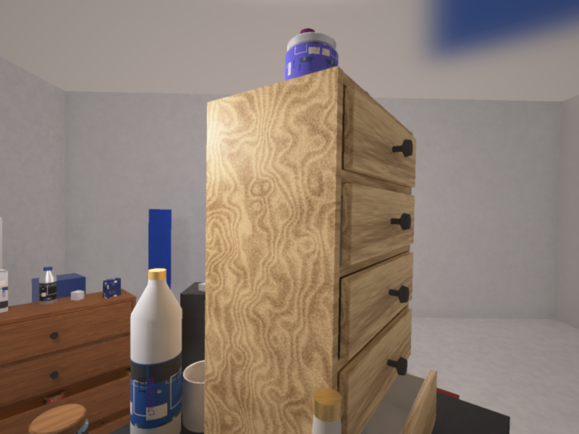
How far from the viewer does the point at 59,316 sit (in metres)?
1.22

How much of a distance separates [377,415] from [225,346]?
14.76 inches

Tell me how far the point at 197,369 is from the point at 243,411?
262 millimetres

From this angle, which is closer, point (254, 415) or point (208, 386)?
point (254, 415)

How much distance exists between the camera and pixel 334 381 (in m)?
0.36

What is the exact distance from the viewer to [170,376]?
552 mm

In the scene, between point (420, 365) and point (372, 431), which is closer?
point (372, 431)

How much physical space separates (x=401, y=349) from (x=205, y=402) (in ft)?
1.17

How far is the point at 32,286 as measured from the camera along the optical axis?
2.10 metres

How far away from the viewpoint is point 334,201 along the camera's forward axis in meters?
0.35

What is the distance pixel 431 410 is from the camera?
0.56 metres

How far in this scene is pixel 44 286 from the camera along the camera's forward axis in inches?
51.33

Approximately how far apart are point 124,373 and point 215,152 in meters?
1.49

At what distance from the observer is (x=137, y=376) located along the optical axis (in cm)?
53.7

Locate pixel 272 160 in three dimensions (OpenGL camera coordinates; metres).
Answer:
(-0.023, 0.074, -0.405)

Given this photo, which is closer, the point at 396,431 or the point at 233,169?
the point at 233,169

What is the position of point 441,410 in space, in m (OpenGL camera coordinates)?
(0.327, -0.418, -0.660)
